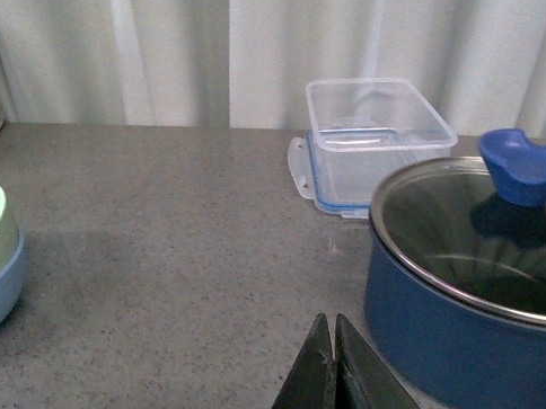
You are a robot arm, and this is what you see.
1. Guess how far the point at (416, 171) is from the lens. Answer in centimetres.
31.1 centimetres
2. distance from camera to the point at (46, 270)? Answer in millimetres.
365 millimetres
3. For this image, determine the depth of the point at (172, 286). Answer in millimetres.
346 millimetres
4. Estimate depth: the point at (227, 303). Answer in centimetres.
32.9 centimetres
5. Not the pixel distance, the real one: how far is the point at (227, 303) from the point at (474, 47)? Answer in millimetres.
447 millimetres
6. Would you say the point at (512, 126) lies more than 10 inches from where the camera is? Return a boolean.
True
